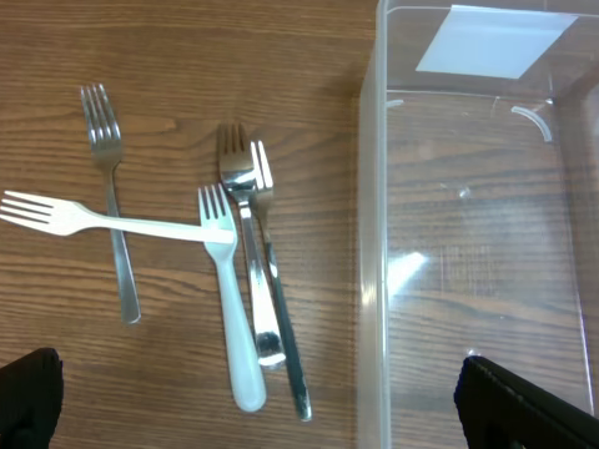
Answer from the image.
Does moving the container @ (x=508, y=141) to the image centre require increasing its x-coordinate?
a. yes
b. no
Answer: b
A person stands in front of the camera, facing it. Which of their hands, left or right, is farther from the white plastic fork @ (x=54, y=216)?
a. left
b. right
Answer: a
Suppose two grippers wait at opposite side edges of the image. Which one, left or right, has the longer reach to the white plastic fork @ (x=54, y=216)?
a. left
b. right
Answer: b
